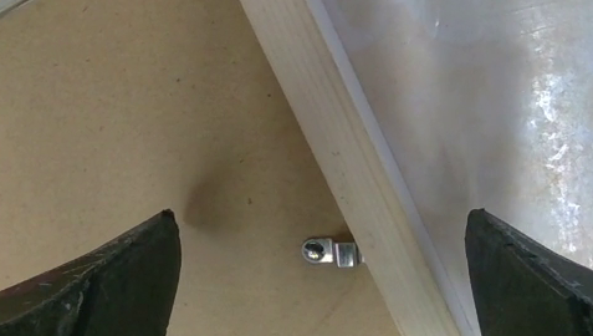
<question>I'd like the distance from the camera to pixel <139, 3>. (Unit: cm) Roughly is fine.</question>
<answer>15 cm.</answer>
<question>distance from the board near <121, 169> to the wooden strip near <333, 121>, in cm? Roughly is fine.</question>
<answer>7 cm.</answer>
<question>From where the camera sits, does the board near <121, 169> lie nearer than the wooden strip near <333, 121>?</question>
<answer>No.</answer>
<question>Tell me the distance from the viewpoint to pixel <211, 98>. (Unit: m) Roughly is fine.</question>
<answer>0.15 m.</answer>
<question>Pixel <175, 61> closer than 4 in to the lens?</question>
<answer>No.</answer>
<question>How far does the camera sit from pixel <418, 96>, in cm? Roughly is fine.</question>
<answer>15 cm.</answer>
